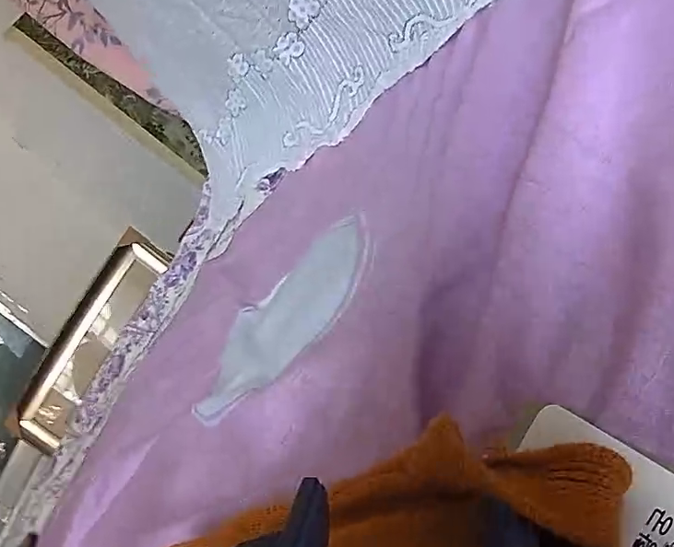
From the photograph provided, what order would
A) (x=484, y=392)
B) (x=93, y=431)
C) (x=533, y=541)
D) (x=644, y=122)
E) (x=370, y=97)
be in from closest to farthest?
(x=533, y=541), (x=484, y=392), (x=644, y=122), (x=370, y=97), (x=93, y=431)

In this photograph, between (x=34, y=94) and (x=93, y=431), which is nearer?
(x=93, y=431)

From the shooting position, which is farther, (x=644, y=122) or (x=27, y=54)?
(x=27, y=54)

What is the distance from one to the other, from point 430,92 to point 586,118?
0.209 metres

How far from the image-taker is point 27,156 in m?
1.385

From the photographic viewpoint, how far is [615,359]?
0.396 ft

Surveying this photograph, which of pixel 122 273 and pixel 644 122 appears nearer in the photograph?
pixel 644 122

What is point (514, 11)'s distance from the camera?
32.5 cm

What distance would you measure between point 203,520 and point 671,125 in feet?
0.869

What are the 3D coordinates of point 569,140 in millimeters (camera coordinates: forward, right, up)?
(193, 83, 51)

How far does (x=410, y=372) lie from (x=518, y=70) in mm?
169

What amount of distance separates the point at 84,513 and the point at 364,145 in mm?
403

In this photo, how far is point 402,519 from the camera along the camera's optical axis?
11.5cm

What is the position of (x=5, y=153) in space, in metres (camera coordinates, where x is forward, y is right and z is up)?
(1.359, -0.917, 0.357)

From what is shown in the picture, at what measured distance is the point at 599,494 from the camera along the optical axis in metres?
0.093

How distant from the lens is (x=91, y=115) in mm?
1452

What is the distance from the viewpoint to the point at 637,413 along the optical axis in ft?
0.352

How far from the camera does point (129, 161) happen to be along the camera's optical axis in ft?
4.946

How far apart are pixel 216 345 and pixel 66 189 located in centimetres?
124.1

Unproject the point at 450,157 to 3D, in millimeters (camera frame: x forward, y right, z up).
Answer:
(274, 55, 58)

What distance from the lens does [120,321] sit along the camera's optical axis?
4.872 feet

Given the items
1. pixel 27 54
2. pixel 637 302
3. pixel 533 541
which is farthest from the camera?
pixel 27 54

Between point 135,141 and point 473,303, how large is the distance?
1.513 meters
